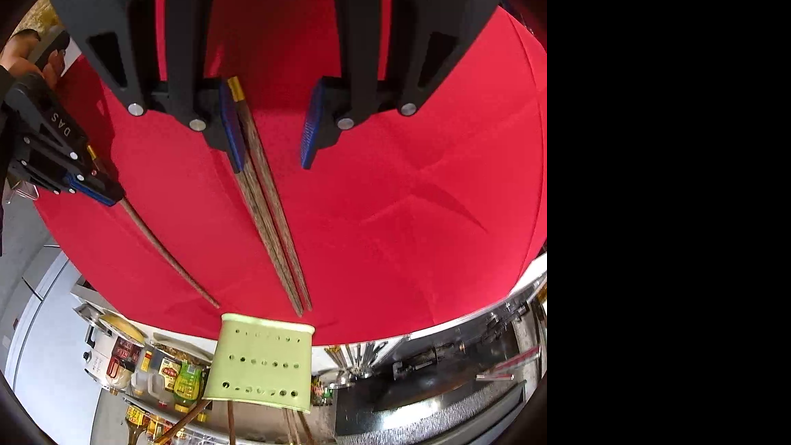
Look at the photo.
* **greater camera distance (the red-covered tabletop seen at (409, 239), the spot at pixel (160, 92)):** red-covered tabletop seen at (409, 239)
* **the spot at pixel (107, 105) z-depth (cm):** 11
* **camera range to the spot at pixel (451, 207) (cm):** 14
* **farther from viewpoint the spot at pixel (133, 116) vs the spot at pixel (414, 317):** spot at pixel (414, 317)
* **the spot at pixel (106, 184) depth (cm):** 14
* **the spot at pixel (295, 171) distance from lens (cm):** 14
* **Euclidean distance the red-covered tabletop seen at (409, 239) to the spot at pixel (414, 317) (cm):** 20
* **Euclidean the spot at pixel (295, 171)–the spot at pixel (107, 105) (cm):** 16
